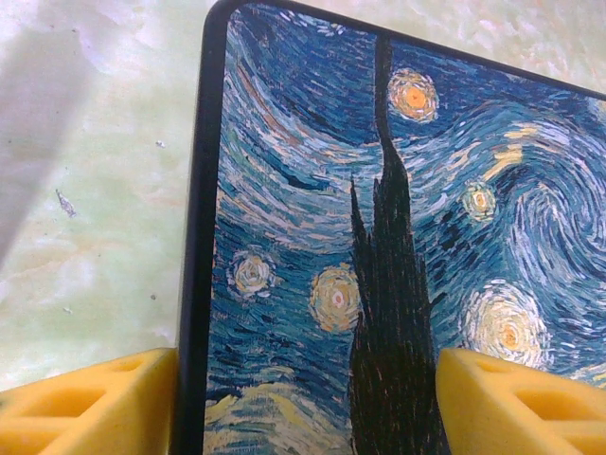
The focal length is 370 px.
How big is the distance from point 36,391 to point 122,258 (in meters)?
0.089

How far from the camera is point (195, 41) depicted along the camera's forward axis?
18.0 centimetres

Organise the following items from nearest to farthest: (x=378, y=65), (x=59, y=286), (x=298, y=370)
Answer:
1. (x=298, y=370)
2. (x=378, y=65)
3. (x=59, y=286)

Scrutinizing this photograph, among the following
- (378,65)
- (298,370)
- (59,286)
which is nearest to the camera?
(298,370)

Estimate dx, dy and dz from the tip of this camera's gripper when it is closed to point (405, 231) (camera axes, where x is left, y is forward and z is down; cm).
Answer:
(-2.6, 0.3, -2.9)

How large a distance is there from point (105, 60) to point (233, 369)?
0.499 feet

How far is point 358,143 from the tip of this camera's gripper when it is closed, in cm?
5.4

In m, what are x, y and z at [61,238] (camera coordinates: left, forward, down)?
(0.094, 0.143, 0.004)

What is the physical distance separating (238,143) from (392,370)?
66 millimetres

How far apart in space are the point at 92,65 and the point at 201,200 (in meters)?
0.123

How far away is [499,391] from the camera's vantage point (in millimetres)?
68

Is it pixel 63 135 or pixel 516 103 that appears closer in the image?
pixel 516 103

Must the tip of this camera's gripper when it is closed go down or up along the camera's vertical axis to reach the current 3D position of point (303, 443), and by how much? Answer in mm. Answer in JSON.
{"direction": "down", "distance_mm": 17}

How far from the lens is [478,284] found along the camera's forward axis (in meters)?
0.102

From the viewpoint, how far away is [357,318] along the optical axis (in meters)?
0.090

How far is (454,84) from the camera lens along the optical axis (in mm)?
113

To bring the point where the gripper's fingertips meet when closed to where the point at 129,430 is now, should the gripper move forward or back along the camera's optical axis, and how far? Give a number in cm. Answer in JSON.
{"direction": "back", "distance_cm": 2.9}

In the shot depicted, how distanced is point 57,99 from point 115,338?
0.332ft

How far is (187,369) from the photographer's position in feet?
0.252

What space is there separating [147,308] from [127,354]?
0.019 meters

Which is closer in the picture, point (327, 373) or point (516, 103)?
point (327, 373)

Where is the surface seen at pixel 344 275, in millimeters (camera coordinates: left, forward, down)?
(-10, 91, 12)

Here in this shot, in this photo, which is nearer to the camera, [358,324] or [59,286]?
[358,324]

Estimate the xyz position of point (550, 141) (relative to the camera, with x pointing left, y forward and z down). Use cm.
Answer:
(-8.2, 12.1, -2.8)

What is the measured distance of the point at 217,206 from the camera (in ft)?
0.272

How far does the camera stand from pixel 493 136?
0.113 m

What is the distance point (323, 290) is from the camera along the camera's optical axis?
0.292 ft
